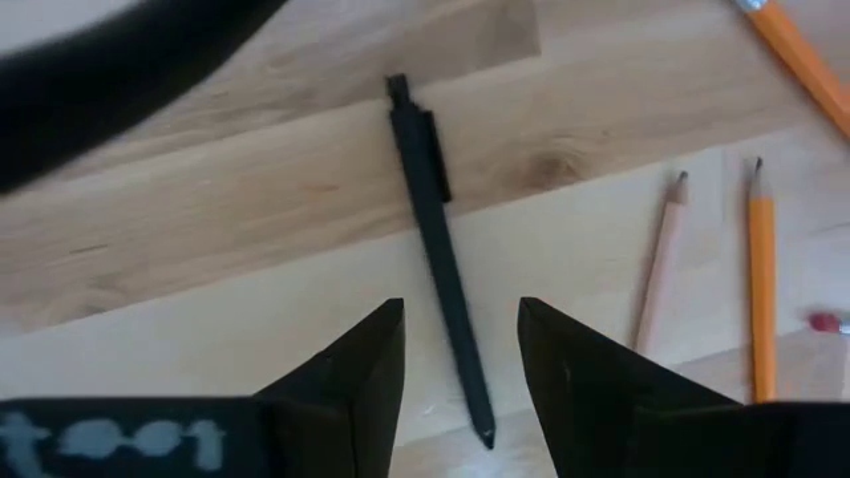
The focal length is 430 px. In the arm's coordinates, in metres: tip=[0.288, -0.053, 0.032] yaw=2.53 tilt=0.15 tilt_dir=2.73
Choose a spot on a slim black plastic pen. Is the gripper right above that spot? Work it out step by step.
Slim black plastic pen: at (438, 252)
Where the gripper would land: (439, 260)
Offset right in the picture ≈ 0.000 m
Offset up in the picture ≈ 0.002 m
Picture right, in the arm's axes = (cos(yaw), sin(yaw)) = (cos(2.53), sin(2.53)) = (-0.819, 0.574)
Picture up, in the arm's axes = (-sin(yaw), cos(yaw)) = (-0.574, -0.819)
Move = offset right · picture right + offset up · picture up = 0.000 · (-0.819, 0.574) + 0.002 · (-0.574, -0.819) = (-0.001, -0.002) m
New position = tip + move = (0.288, -0.053) + (-0.001, -0.002) = (0.287, -0.055) m
Length of the move = √((-0.001)² + (-0.002)²) = 0.002 m
Lined up (within 0.02 m)? 0.002 < 0.02, so yes
